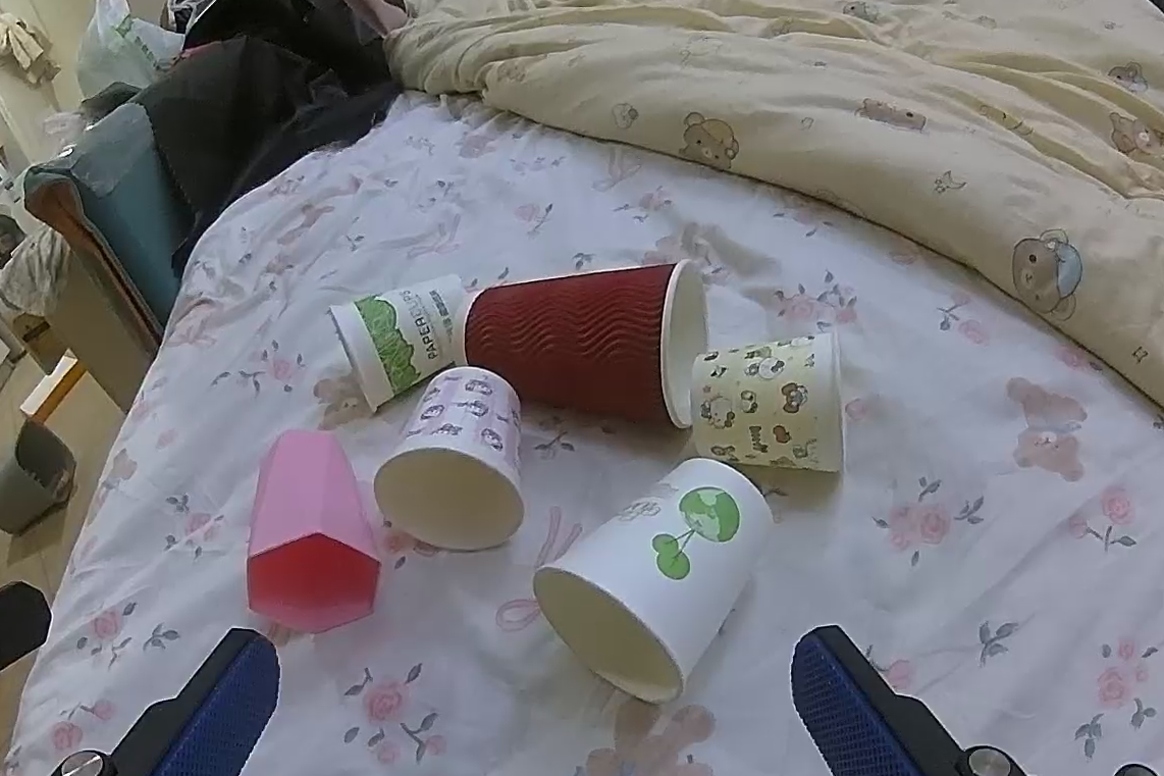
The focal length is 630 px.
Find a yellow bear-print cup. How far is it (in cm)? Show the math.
Location: (765, 400)
Opposite edges: (764, 343), (769, 467)
Span in pixels = √((769 − 764)² + (467 − 343)²) = 124 px
Physical span ≈ 5.6 cm
Depth = focal length × physical span / span in pixels = 630 × 5.6 / 124 = 28.5 cm
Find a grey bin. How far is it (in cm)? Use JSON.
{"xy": [30, 482], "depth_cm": 114.4}
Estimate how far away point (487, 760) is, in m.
0.237
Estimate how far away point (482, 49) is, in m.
0.670
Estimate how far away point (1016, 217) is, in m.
0.276
